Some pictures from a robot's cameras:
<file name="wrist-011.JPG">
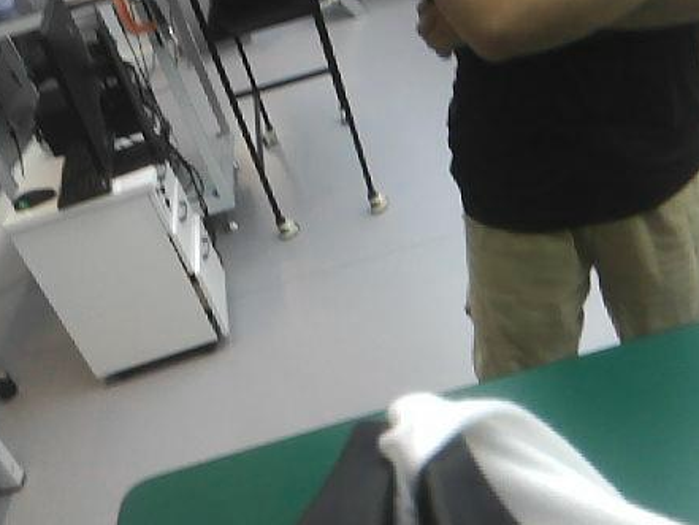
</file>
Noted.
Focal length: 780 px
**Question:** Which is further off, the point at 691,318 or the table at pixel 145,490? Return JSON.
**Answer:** {"answer": "point at 691,318"}

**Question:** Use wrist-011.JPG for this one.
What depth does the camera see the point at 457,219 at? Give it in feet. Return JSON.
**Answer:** {"answer_ft": 8.7}

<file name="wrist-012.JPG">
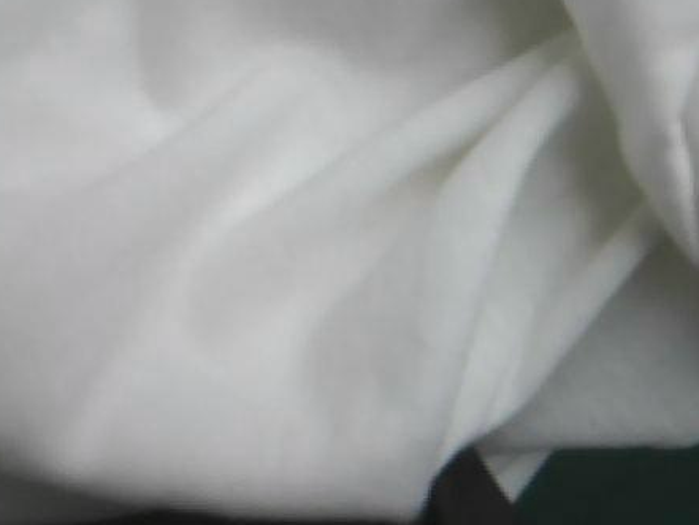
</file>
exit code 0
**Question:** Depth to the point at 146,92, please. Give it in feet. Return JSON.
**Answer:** {"answer_ft": 0.4}

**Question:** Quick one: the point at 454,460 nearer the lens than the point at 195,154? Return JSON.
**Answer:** {"answer": true}

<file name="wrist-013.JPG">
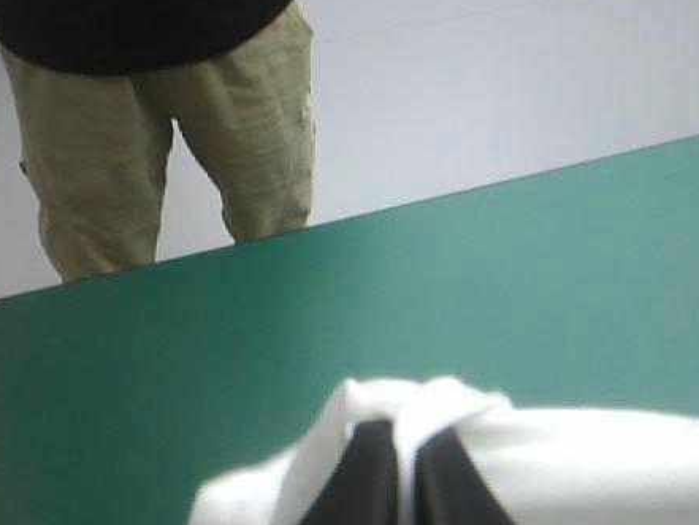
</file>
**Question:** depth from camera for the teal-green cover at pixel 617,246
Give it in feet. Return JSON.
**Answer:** {"answer_ft": 2.4}

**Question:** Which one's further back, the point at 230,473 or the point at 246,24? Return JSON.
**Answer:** {"answer": "point at 246,24"}

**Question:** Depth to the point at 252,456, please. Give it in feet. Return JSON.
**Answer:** {"answer_ft": 1.9}

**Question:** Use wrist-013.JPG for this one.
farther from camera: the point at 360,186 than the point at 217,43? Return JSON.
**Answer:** {"answer": true}

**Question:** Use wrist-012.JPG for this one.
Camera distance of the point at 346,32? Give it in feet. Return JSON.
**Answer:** {"answer_ft": 0.4}

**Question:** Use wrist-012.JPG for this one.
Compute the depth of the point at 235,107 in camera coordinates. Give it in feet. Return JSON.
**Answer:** {"answer_ft": 0.4}

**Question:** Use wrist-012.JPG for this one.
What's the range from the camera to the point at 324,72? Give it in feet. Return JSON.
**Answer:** {"answer_ft": 0.4}

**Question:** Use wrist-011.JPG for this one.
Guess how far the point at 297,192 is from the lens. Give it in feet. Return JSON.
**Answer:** {"answer_ft": 10.3}

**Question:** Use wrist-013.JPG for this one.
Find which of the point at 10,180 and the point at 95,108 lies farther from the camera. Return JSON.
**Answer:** {"answer": "point at 10,180"}

